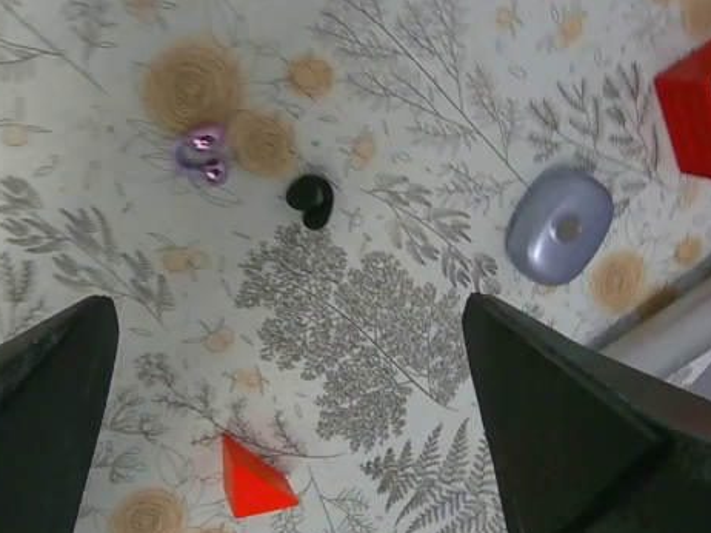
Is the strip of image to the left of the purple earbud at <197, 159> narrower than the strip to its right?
Yes.
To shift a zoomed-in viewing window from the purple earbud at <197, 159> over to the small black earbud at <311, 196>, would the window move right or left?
Right.
